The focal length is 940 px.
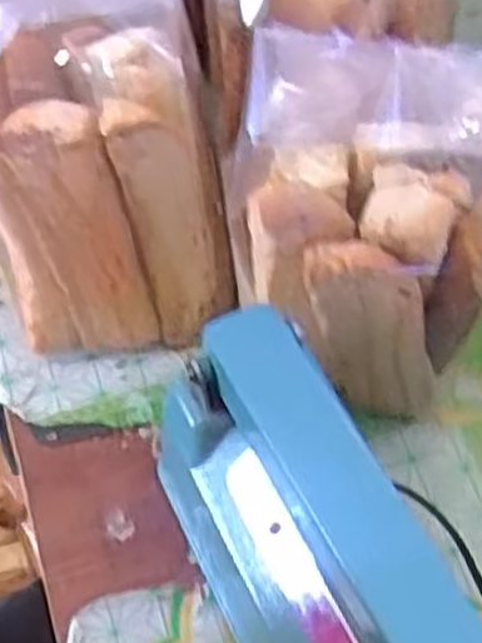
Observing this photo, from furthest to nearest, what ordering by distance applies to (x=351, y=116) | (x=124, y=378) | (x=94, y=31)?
1. (x=124, y=378)
2. (x=94, y=31)
3. (x=351, y=116)

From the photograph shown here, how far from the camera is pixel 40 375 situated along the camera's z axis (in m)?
0.49

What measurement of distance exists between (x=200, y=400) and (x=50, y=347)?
14.3 cm

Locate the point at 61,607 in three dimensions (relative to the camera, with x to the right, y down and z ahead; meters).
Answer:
(-0.080, 0.128, 0.415)

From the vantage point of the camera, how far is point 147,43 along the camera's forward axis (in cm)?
39.5

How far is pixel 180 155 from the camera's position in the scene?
40.3 cm

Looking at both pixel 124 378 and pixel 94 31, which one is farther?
pixel 124 378

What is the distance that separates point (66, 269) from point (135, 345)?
0.06 m

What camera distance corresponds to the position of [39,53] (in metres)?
0.40

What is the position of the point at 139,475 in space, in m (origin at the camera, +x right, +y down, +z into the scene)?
(-0.049, 0.074, 0.447)

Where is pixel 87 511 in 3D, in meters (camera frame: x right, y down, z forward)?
(-0.072, 0.089, 0.438)

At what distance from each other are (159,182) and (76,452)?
0.14 meters

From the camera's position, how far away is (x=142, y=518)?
0.43 meters

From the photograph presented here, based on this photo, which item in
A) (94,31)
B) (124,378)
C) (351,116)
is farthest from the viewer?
(124,378)

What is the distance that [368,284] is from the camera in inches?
14.09

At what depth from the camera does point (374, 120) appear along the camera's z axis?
1.176 ft

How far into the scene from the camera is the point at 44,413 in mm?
479

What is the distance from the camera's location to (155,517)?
0.43m

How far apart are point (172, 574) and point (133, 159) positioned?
0.18 metres

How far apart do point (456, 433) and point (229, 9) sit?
21.9 centimetres

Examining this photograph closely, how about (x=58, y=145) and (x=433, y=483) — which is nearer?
(x=58, y=145)
